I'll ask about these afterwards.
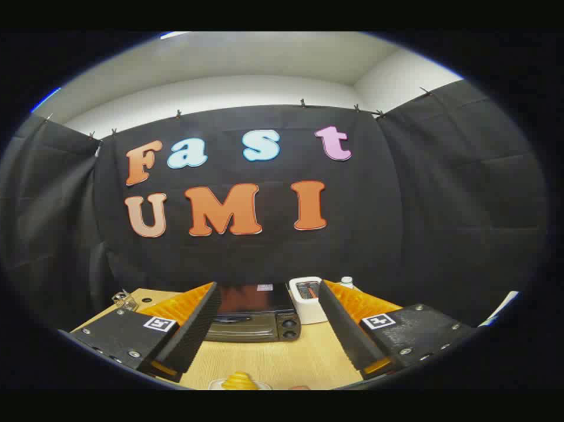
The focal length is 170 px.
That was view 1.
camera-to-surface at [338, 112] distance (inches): 34
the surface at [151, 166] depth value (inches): 30
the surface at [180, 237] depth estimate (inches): 33
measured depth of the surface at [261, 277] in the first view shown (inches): 34
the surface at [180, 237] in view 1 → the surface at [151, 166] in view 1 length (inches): 21
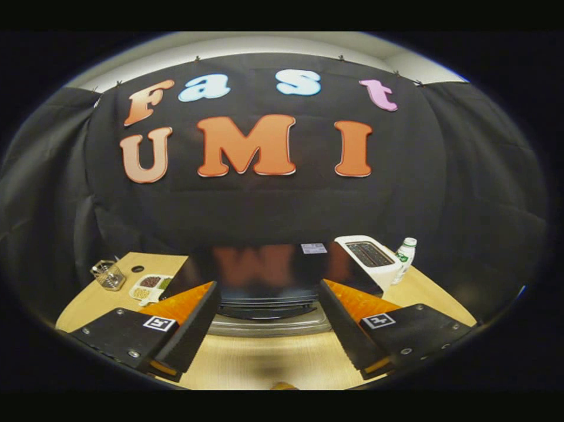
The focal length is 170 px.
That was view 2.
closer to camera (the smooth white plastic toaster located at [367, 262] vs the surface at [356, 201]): smooth white plastic toaster located at [367, 262]
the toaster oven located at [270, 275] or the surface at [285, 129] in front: toaster oven located at [270, 275]
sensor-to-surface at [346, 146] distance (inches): 25
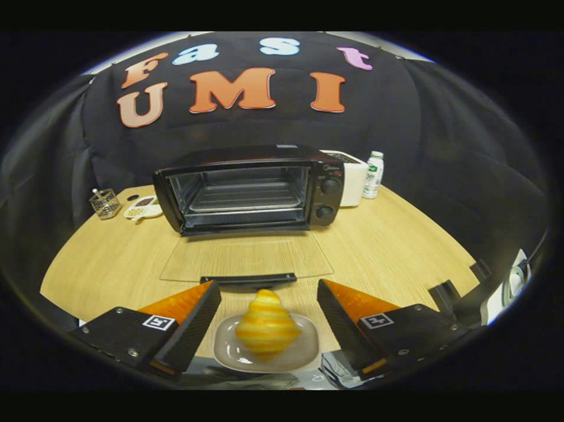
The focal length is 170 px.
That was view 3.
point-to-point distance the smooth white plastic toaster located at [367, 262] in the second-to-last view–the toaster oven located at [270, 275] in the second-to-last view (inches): 10
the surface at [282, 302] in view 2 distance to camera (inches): 8
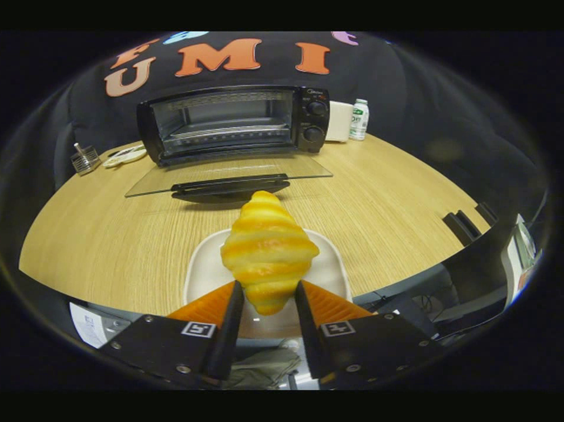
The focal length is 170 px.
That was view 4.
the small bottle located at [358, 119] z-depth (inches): 16
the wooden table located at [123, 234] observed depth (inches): 5
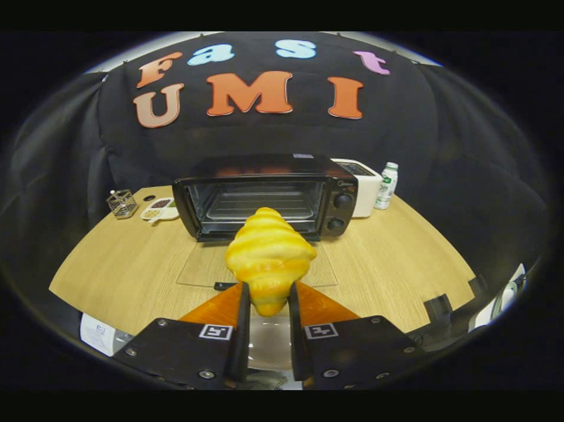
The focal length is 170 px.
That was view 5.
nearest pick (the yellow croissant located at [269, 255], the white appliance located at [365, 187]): yellow croissant
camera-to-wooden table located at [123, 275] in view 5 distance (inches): 8
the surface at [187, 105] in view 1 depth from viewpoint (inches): 30
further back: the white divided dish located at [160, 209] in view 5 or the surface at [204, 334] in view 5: white divided dish located at [160, 209] in view 5
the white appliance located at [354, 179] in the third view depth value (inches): 16
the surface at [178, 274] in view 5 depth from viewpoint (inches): 11
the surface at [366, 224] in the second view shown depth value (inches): 28
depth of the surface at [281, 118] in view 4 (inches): 13
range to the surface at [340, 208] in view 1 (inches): 34
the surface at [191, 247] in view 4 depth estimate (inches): 6
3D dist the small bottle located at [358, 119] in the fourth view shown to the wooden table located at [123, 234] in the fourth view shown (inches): 26
